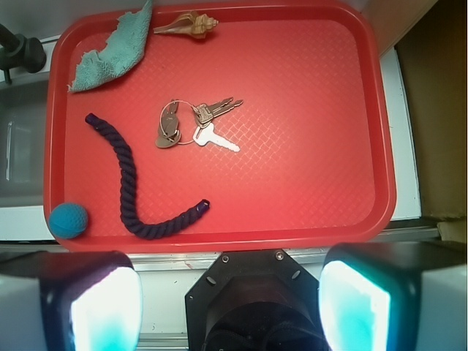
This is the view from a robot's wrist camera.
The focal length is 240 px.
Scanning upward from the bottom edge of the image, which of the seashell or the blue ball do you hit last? the seashell
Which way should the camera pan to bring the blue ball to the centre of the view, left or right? left
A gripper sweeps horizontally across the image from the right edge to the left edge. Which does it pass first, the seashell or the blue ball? the seashell
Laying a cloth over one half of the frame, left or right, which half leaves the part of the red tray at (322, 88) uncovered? left
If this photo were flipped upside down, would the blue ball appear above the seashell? yes
